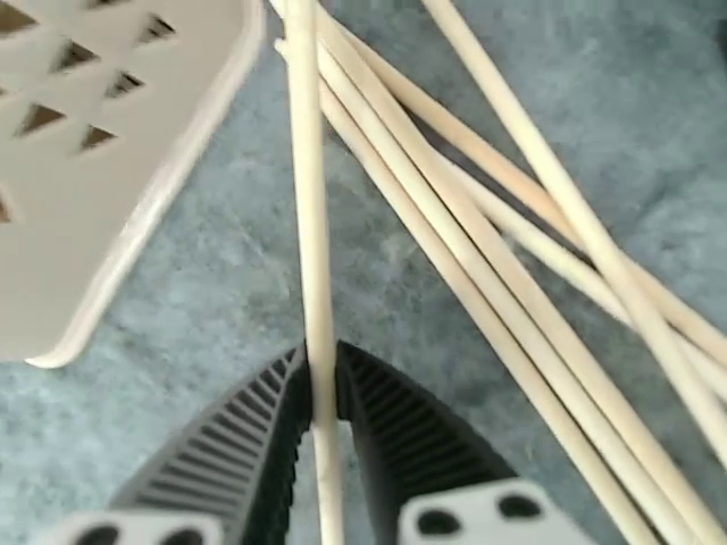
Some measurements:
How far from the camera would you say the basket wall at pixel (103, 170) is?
Approx. 13.9cm
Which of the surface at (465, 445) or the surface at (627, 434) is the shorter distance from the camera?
The surface at (465, 445)
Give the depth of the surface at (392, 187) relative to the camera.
Approx. 13.8cm
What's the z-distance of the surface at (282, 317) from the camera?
Approx. 15.2cm
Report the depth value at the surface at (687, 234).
Approx. 12.4cm
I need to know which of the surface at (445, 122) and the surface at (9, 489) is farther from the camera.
The surface at (9, 489)
